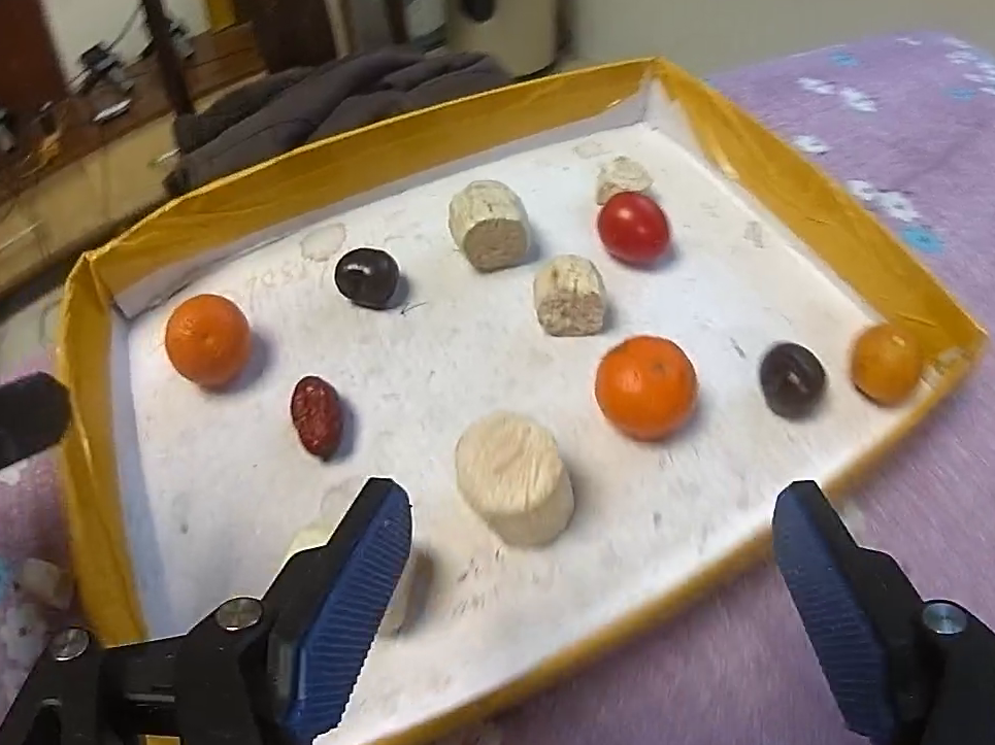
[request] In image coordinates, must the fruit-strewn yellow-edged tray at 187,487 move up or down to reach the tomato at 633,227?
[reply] up
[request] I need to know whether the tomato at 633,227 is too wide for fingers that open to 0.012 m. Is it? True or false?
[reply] true
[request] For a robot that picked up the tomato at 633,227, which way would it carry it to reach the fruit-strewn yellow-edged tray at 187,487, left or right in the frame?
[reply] left
